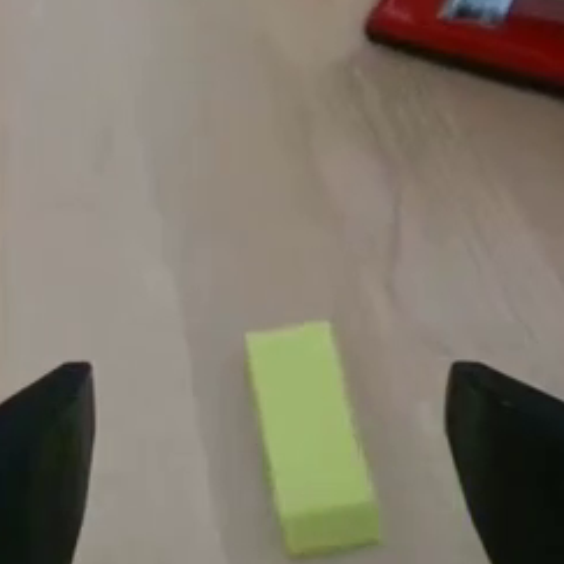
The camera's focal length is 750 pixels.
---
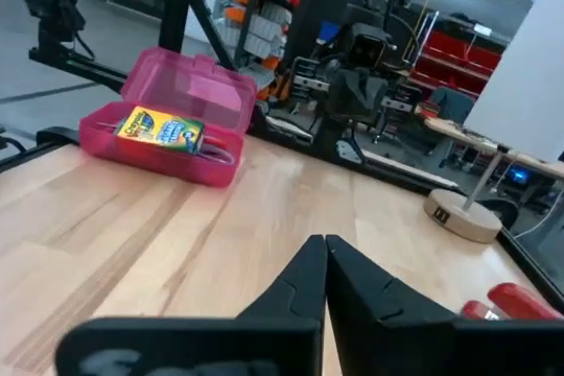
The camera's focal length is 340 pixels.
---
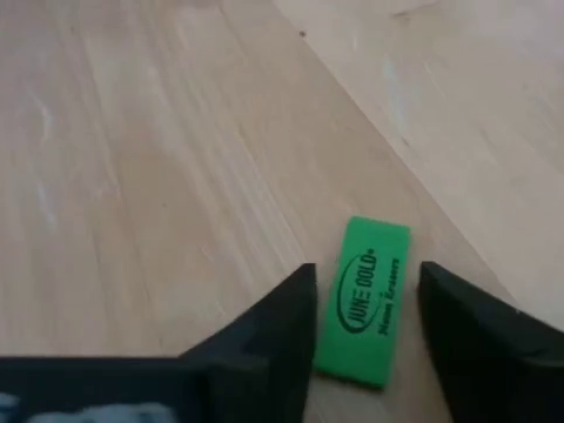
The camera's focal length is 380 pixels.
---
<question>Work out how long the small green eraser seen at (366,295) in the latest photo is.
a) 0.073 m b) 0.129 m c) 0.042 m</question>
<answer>c</answer>
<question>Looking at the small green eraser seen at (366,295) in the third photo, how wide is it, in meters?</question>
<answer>0.018 m</answer>
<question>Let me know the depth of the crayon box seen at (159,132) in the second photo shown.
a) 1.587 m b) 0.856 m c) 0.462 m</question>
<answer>c</answer>
